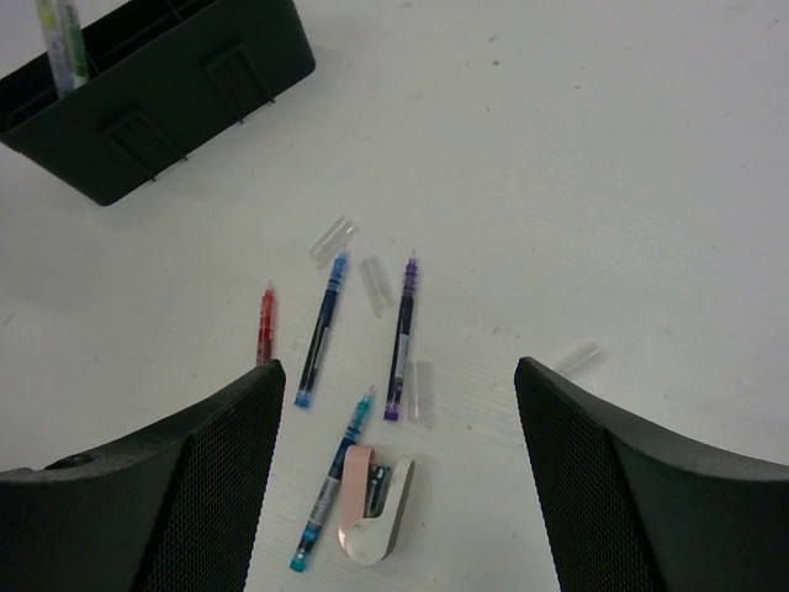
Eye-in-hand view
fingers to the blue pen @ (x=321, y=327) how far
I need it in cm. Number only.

20.5

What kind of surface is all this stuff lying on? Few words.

plain light-coloured flat surface

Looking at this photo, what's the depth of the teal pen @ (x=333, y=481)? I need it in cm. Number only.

31.0

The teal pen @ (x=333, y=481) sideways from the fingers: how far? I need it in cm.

4.4 left

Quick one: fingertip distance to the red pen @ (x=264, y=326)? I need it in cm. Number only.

22.8

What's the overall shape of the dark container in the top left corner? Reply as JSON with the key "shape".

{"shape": "rectangular"}

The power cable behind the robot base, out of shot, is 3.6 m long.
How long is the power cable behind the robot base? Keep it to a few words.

3.6 m

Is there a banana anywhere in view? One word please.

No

